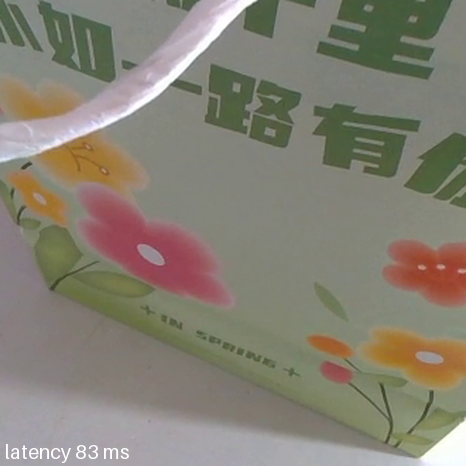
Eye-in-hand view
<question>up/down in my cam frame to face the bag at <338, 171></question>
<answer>up</answer>
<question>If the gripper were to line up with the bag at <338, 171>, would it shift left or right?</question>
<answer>right</answer>
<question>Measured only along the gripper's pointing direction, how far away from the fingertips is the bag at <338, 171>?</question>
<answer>5 centimetres</answer>
